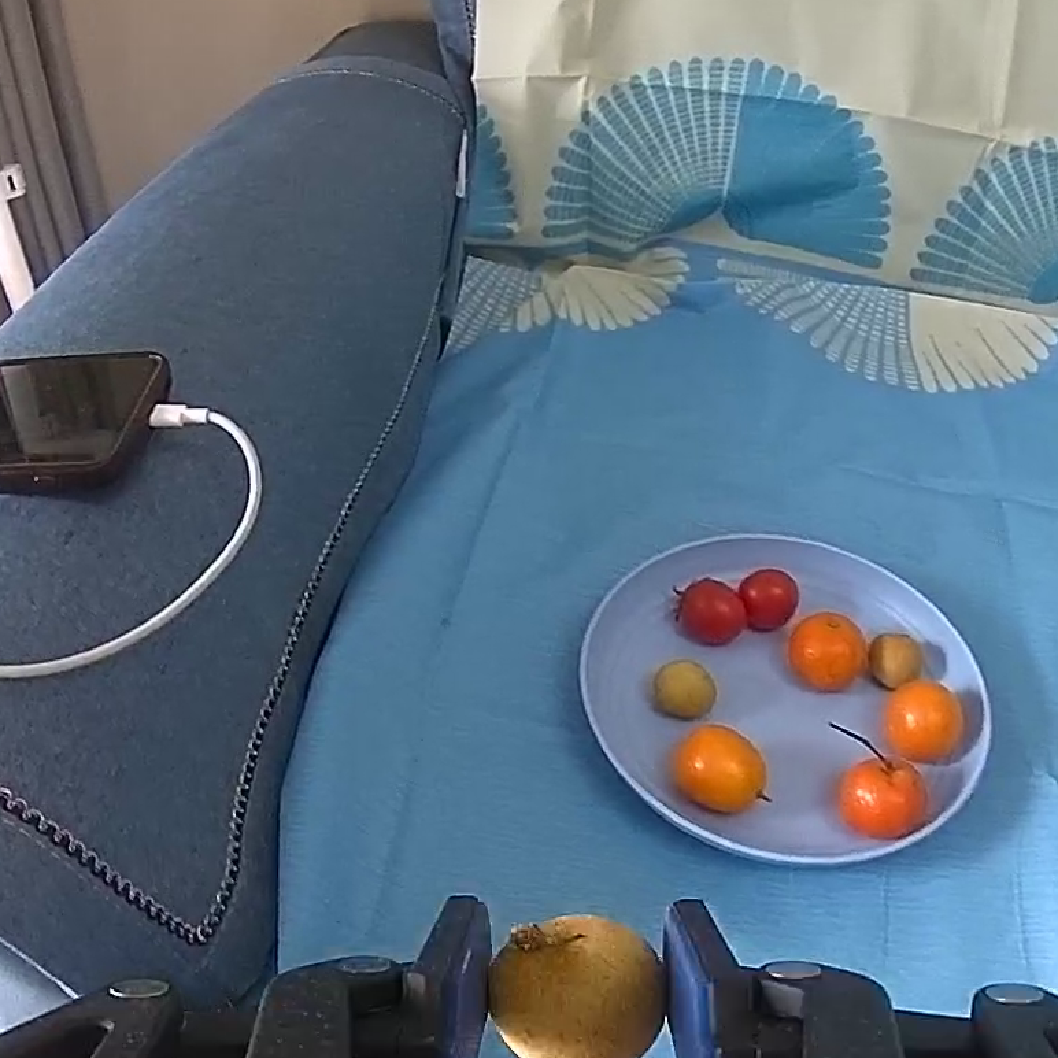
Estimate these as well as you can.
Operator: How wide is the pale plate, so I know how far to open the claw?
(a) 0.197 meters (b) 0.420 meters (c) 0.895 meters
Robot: (a)
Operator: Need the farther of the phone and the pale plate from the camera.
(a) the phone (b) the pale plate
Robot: (b)
